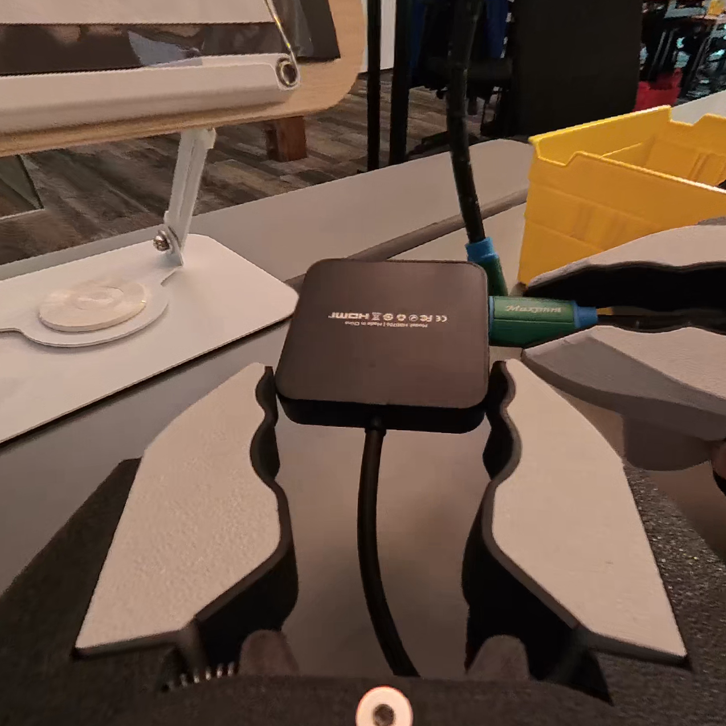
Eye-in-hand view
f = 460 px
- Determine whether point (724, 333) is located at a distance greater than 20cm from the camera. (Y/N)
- N
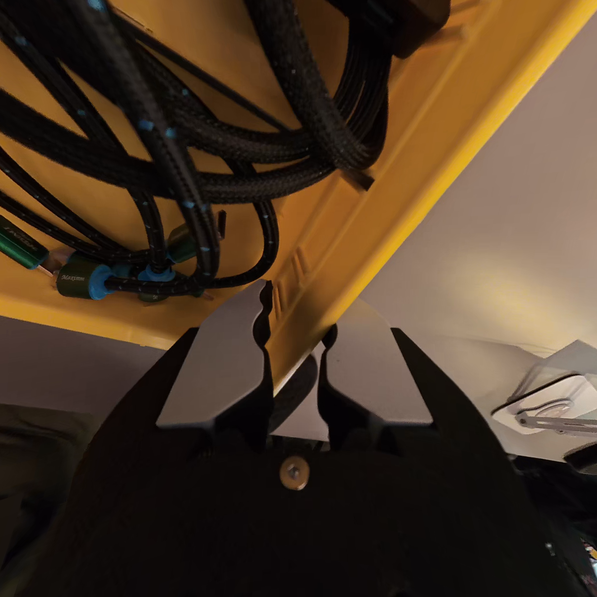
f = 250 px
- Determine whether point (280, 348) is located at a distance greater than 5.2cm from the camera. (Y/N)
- Y
